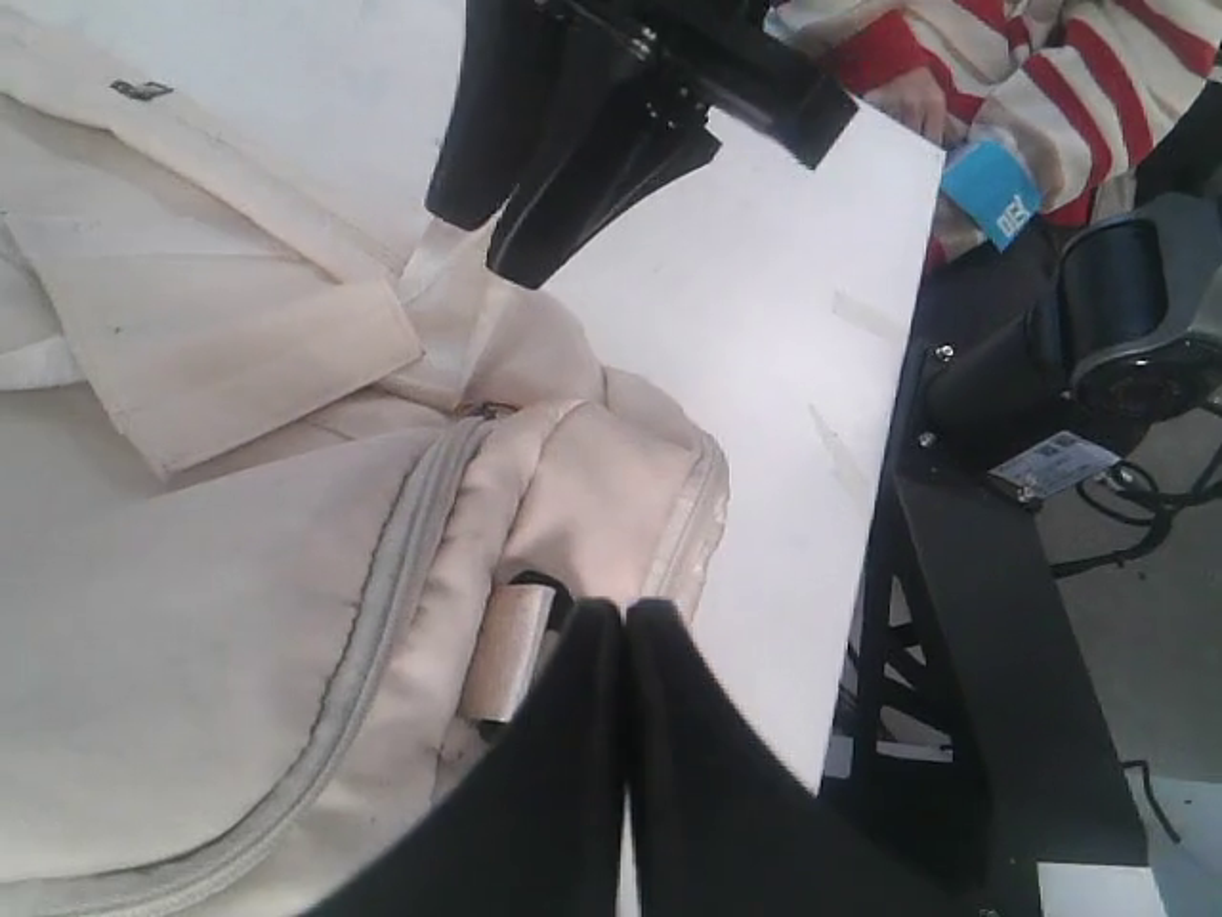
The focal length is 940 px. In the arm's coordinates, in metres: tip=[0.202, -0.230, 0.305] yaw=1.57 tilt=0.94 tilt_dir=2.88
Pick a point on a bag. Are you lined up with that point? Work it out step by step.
Bag: at (319, 467)
Where the gripper would land if lowered straight down: (359, 871)
Gap right in the picture ≈ -0.038 m
Gap up in the picture ≈ 0.085 m
Picture right, in the arm's axes = (cos(yaw), sin(yaw)) = (cos(1.57), sin(1.57)) = (0.001, 1.000)
Picture up, in the arm's axes = (-sin(yaw), cos(yaw)) = (-1.000, 0.001)
Move = gap right × picture right + gap up × picture up = -0.038 × (0.001, 1.000) + 0.085 × (-1.000, 0.001) = (-0.085, -0.038) m
Target = tip + move = (0.202, -0.230) + (-0.085, -0.038) = (0.117, -0.268) m
Distance to move = √((-0.085)² + (-0.038)²) = 0.093 m
Lined up (within 0.02 m)? 0.093 ≥ 0.02, so no
